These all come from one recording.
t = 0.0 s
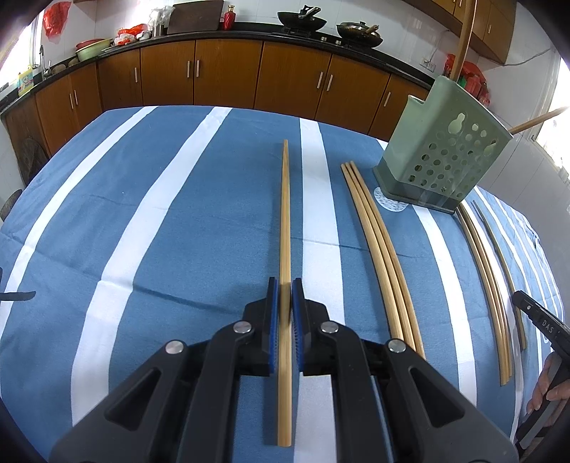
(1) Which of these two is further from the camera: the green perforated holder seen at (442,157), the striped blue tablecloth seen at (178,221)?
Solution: I'd go with the green perforated holder.
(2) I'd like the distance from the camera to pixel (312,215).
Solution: That's 0.173 metres.
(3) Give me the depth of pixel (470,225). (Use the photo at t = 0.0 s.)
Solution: 0.220 metres or so.
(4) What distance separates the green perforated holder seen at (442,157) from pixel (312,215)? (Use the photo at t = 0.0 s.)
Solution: Estimated: 0.149 metres.
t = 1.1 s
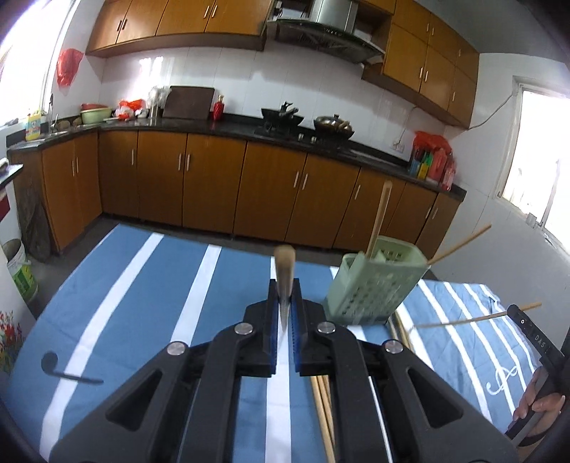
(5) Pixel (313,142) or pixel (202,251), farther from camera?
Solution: Pixel (313,142).
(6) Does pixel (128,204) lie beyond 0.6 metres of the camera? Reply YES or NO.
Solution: YES.
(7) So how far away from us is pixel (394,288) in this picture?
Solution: The depth is 0.295 metres.
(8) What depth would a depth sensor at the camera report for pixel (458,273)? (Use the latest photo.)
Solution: It's roughly 1.477 metres from the lens.
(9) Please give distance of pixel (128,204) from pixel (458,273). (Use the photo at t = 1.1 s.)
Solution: ~2.779 metres
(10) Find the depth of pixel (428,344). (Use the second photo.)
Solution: Estimated at 0.310 metres.
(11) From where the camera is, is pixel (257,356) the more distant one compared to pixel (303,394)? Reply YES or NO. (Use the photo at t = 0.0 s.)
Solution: NO.
